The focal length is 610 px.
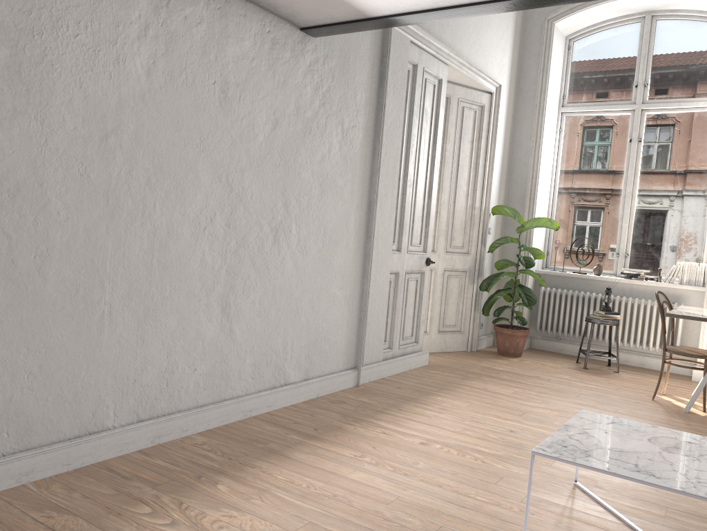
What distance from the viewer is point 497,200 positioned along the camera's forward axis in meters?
7.02

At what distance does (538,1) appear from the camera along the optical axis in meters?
3.11

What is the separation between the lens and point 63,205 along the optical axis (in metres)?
2.71

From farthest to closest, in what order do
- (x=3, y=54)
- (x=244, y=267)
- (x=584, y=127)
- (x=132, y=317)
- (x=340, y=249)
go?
(x=584, y=127)
(x=340, y=249)
(x=244, y=267)
(x=132, y=317)
(x=3, y=54)

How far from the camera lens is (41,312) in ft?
8.77

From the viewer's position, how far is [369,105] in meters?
4.63

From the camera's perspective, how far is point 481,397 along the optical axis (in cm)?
479

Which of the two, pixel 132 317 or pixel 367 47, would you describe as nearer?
pixel 132 317

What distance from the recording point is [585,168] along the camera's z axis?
724 centimetres

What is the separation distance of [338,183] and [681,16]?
4.80 meters

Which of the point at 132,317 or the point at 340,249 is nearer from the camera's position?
the point at 132,317

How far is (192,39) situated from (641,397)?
14.9ft

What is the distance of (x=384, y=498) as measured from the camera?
2816 mm

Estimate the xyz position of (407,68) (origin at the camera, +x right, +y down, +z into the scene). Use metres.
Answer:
(0.45, -1.66, 5.05)

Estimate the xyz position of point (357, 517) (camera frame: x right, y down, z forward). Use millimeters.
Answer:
(16, 1050, 2609)

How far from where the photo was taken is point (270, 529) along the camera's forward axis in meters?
2.44

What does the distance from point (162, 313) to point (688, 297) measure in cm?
556

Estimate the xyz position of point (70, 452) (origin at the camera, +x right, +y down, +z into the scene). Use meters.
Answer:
(-1.31, 0.84, 2.83)

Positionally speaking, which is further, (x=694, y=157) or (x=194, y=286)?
(x=694, y=157)

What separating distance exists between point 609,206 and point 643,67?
157cm

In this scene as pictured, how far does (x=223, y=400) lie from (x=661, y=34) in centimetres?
622

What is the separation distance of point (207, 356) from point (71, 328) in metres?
0.88

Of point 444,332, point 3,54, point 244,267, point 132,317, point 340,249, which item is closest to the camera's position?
point 3,54
